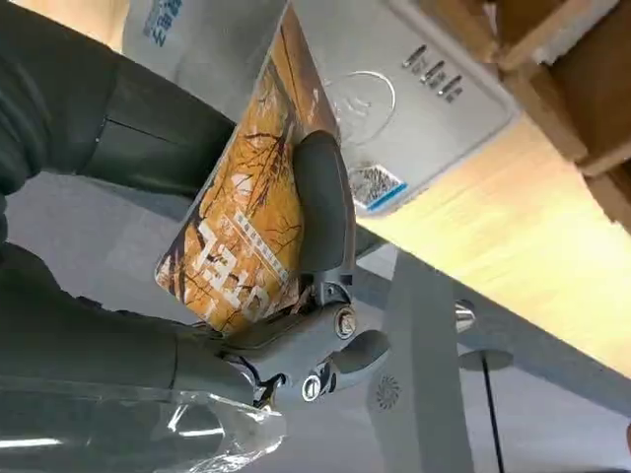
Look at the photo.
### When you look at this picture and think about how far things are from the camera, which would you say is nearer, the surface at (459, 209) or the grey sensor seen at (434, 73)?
Pretty sure it's the grey sensor seen at (434, 73).

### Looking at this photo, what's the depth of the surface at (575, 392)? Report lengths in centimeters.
I'd say 263.8 cm.

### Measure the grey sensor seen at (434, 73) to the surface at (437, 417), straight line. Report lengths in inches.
Just about 46.2 in.

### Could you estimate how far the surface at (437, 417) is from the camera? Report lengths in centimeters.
Maybe 113.9 cm.

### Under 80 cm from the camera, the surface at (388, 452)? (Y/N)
N

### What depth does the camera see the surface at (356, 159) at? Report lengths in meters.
Its depth is about 0.162 m.

